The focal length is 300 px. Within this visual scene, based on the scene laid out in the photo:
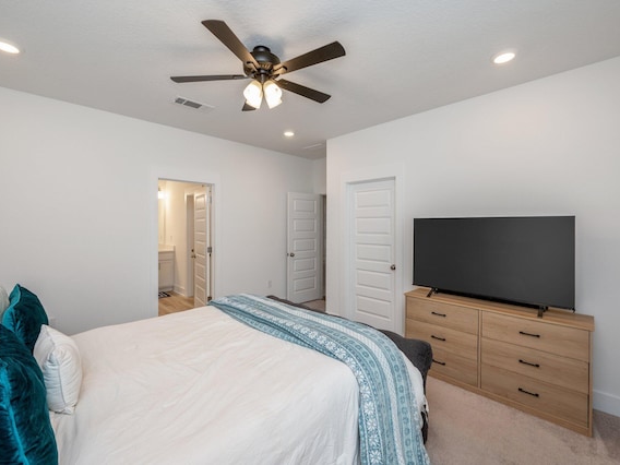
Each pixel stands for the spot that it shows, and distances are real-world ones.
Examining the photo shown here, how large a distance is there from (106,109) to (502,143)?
163 inches

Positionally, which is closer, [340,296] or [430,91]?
[430,91]

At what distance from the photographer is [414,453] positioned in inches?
60.3

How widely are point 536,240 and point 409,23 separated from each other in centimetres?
190

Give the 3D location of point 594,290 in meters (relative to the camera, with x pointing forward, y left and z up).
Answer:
(2.39, -2.27, -0.47)

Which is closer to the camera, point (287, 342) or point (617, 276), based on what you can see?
point (287, 342)

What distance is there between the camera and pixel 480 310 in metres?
2.53

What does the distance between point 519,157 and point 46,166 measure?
4.57m

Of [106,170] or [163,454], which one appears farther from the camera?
[106,170]

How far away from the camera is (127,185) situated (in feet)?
11.3

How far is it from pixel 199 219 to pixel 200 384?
3710 mm

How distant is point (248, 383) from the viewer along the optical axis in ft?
4.56

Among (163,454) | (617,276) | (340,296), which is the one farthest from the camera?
(340,296)

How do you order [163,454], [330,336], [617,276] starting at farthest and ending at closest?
1. [617,276]
2. [330,336]
3. [163,454]

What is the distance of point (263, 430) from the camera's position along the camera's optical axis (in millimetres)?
1148

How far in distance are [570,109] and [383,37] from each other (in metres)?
1.75

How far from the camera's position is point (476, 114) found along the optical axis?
2.96 metres

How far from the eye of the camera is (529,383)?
91.2 inches

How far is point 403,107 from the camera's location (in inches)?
125

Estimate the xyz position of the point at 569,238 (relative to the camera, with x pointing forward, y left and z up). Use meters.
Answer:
(2.27, -1.97, -0.05)

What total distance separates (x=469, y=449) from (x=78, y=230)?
13.1ft

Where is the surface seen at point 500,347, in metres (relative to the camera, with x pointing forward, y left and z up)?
(2.44, -1.56, -0.94)

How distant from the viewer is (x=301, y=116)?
133 inches
